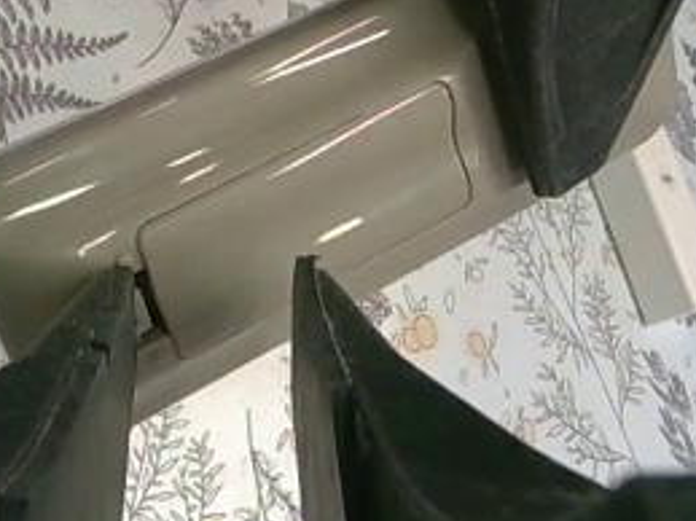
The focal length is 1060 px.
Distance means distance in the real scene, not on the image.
how far the spot at pixel column 60, row 245 from the spot at pixel column 124, row 124 0.8 inches
How far is the spot at pixel column 468, row 189 from where the picture was taken? 6.9 inches
From this vantage point, how far off is the spot at pixel column 60, row 245? 5.6 inches
In this picture, how far from the camera is the spot at pixel column 382, row 108? 6.3 inches
distance from camera to the spot at pixel column 382, row 79? 6.3 inches
